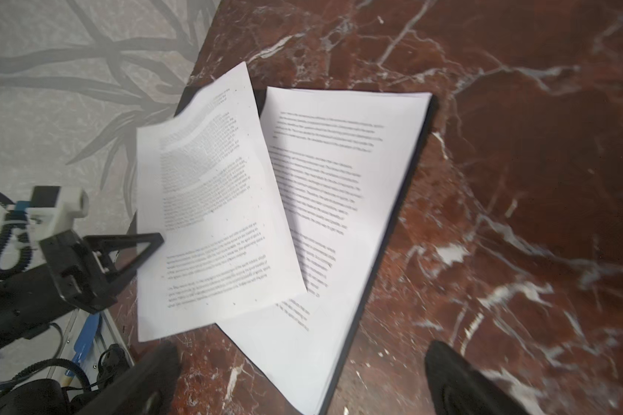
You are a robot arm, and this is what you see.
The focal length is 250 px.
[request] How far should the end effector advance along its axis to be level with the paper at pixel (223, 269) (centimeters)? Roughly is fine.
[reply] 19
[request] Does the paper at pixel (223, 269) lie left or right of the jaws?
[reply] left
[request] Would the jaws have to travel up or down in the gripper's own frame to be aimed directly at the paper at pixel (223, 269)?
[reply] down
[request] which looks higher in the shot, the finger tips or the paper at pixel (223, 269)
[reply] the paper at pixel (223, 269)
